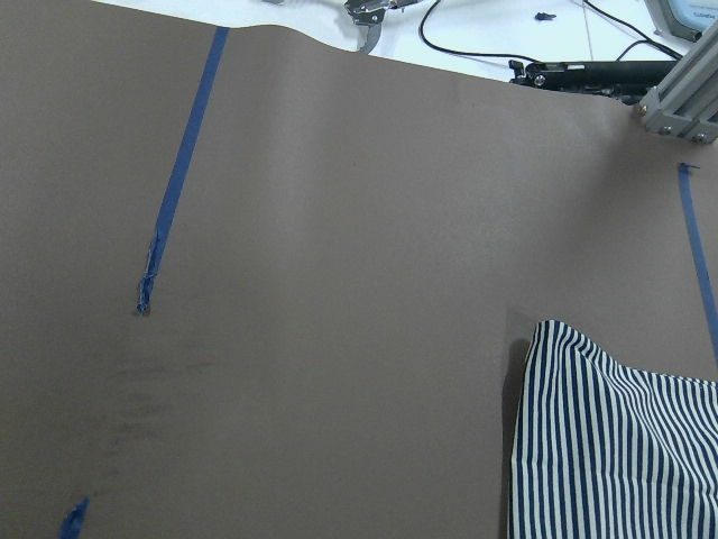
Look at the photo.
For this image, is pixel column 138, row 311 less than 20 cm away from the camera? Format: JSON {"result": false}
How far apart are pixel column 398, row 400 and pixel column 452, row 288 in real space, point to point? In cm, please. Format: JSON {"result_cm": 8.8}
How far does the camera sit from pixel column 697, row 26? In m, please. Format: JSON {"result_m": 0.690}
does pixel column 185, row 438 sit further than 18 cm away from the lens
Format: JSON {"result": true}
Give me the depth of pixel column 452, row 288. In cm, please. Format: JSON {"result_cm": 36.1}
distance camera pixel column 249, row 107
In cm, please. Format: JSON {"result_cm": 40.1}
